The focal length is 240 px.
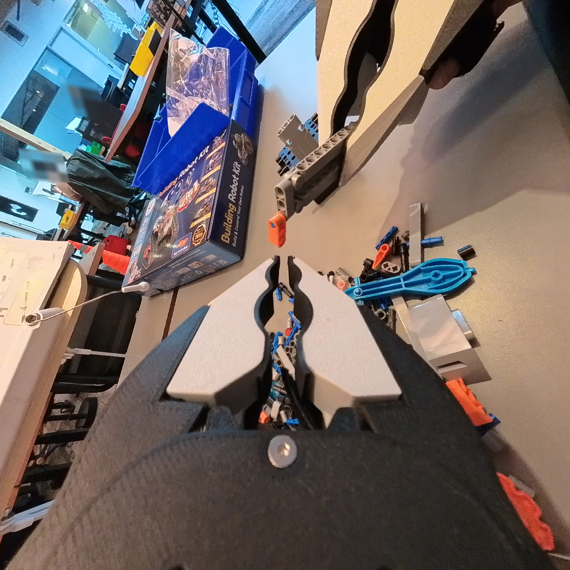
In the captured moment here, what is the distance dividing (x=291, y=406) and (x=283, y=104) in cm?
45.6

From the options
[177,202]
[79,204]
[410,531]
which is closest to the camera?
[410,531]

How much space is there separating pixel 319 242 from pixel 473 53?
16.6cm

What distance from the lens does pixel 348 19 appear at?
12.6 cm

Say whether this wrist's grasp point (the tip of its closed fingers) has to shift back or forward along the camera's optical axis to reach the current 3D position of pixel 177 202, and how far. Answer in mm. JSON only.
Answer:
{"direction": "forward", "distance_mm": 265}

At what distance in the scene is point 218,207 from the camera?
0.321 metres

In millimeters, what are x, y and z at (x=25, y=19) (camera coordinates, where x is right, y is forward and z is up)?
(-4842, 4455, 4941)

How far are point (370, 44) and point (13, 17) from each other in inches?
319.00

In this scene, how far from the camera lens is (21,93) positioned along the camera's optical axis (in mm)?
4584

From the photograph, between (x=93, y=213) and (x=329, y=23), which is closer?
(x=329, y=23)

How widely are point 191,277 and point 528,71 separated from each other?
43.3 centimetres

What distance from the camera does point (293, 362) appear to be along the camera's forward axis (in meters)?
0.229

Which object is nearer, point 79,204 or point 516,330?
point 516,330

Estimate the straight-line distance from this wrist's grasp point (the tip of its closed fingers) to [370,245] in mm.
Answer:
105

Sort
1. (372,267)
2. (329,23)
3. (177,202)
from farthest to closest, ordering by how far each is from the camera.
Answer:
(177,202)
(372,267)
(329,23)

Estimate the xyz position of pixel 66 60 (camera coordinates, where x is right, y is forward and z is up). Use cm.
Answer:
(-433.1, 474.3, 446.0)

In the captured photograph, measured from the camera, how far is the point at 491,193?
0.554ft

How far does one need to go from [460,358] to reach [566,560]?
8.7cm

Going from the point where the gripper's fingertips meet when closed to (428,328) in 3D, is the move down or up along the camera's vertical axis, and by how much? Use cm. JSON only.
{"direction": "down", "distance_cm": 4.4}

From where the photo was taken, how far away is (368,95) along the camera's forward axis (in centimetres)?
12.9

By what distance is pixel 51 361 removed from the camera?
22.0 centimetres

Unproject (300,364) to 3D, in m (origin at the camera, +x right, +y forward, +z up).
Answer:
(0.005, 0.072, -0.024)

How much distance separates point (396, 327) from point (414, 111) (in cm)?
14.4

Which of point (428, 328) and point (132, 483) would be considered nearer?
point (132, 483)

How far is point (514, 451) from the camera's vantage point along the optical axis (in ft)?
0.414

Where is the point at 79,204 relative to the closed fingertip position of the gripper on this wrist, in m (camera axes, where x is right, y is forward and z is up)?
(-2.916, 3.245, 1.134)

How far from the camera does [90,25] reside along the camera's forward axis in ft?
14.926
